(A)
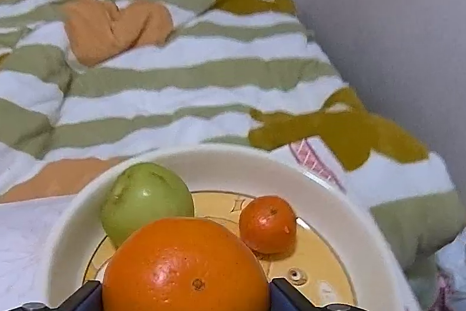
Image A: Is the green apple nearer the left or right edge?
Left
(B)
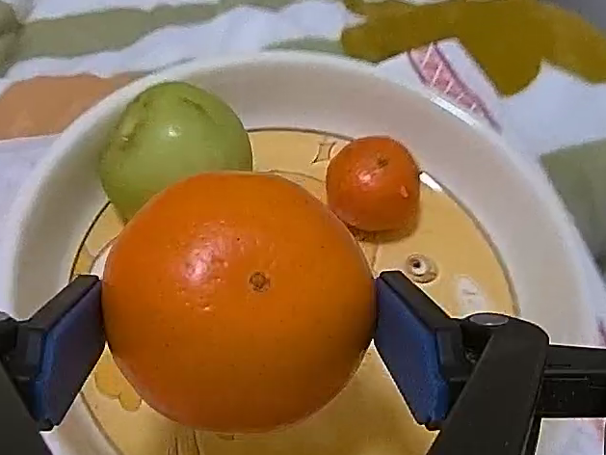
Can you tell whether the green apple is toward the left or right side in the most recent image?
Left
